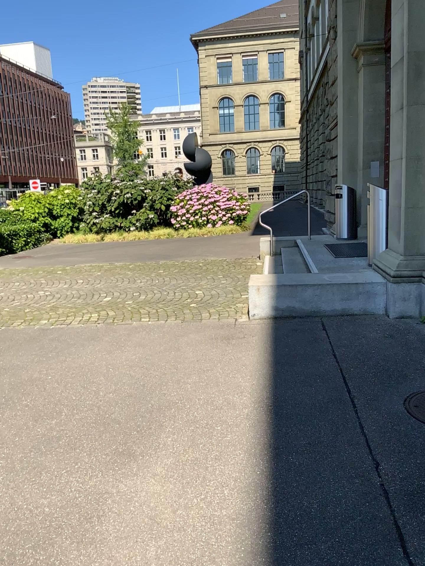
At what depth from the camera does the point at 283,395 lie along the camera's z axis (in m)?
3.42

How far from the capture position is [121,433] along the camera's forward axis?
3.05 meters

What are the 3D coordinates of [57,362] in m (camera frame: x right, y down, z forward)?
(-1.41, 0.79, 4.32)

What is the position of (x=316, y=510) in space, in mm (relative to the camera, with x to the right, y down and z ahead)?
(492, 1098, 2213)

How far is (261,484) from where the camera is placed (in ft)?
8.07

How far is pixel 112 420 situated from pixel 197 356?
1286 mm

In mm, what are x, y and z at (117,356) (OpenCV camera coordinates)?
(-886, 746, 4441)

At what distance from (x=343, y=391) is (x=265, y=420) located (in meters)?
0.68

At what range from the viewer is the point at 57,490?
2.48 m

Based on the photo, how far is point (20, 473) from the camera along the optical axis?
2.66 meters

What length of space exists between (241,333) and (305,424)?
2.00 m

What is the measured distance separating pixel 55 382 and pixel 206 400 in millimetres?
1314

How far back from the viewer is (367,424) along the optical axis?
295cm

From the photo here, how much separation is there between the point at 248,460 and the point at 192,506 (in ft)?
1.59

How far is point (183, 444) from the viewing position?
289 centimetres

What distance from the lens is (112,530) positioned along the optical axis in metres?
2.17

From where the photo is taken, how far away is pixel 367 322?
493cm
